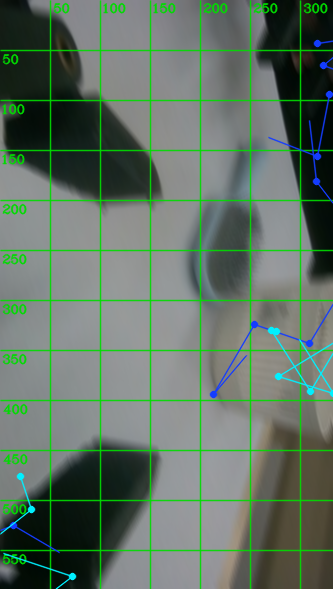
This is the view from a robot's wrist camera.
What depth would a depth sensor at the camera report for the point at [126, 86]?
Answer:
0.223 metres.
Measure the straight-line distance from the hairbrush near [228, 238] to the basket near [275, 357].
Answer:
0.120 metres.
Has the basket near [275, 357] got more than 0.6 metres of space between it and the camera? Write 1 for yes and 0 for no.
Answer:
0
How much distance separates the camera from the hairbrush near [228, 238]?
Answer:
0.288 metres.
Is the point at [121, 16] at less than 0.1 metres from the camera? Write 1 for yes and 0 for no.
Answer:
0
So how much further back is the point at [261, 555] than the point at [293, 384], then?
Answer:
1.031 metres.
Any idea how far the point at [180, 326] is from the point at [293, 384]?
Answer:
0.113 metres.
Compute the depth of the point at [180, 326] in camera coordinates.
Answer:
0.276 metres.
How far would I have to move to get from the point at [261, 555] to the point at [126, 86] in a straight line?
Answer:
1.733 metres.
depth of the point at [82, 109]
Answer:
0.060 metres.
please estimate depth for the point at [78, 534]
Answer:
0.064 metres.
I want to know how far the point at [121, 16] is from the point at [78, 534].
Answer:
0.298 metres.
